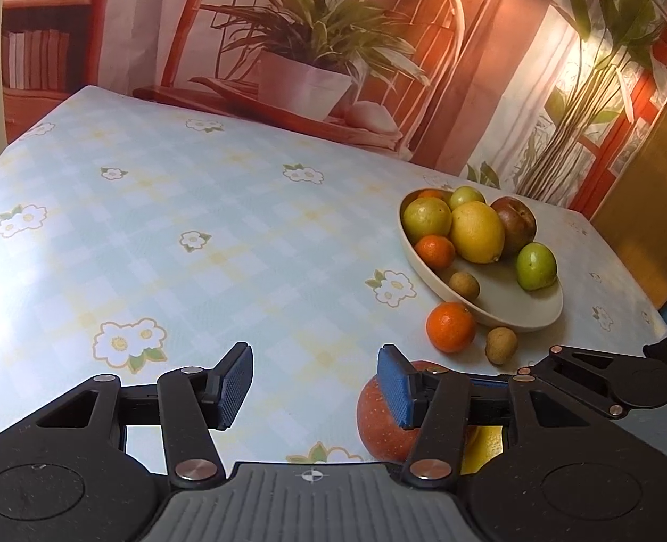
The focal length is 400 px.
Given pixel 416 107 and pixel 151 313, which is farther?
pixel 416 107

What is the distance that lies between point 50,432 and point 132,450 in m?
0.132

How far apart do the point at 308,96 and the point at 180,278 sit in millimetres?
404

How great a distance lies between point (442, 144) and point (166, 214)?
50.8 centimetres

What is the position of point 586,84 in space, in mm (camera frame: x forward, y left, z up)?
(562, -470, 333)

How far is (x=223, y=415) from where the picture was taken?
0.317 feet

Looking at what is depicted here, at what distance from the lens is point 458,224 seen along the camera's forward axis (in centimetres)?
36.0

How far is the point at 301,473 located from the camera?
6.0cm

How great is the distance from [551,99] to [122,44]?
2.347 feet

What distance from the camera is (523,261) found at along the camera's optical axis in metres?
0.373

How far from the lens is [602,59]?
20.62 inches

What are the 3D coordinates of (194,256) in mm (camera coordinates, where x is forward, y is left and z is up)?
(278, 101, 10)

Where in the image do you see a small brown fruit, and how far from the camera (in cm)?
[501, 345], 28.8 cm

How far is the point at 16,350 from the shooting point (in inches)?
6.88

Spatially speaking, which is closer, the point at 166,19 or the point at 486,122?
the point at 166,19

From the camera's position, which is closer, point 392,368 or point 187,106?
point 392,368

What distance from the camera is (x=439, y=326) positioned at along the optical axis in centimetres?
27.9

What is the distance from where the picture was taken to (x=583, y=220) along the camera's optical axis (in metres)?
0.650
